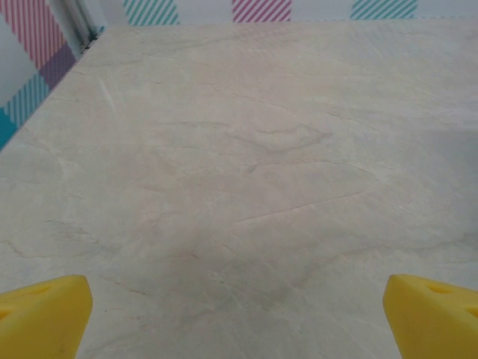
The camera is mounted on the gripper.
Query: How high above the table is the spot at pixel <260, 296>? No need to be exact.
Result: 0 inches
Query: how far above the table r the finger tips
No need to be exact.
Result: 4 inches
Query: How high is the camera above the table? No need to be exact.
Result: 8 inches
